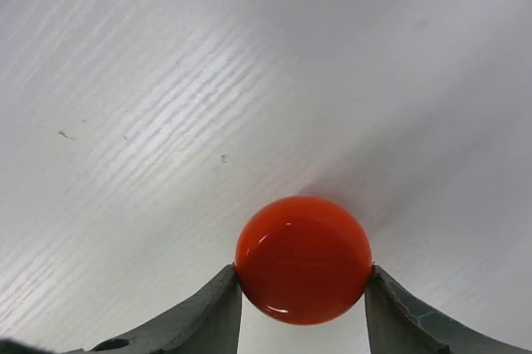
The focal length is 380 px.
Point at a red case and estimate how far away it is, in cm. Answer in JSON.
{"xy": [303, 250], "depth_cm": 12.5}
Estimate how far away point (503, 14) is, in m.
0.135
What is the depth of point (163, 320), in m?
0.091
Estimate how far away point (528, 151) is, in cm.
14.9
